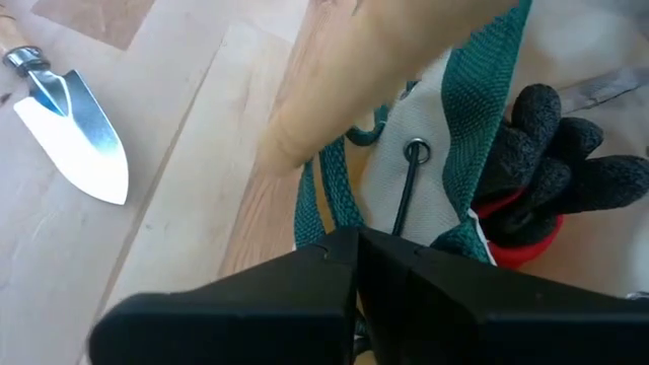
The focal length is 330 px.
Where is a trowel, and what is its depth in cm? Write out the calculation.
Location: (62, 115)
Edges: (28, 129), (86, 86)
Span in the image = sqrt((86 - 28)**2 + (129 - 86)**2) = 72 px
Actual span ~ 3.4 cm
Distance from the camera = focal length * actual span / span in the image = 330 * 3.4 / 72 = 15.6 cm
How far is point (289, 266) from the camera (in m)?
0.061
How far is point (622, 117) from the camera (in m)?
0.151
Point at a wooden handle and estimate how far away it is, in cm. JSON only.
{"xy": [18, 40], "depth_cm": 15.4}
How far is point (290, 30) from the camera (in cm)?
23.0
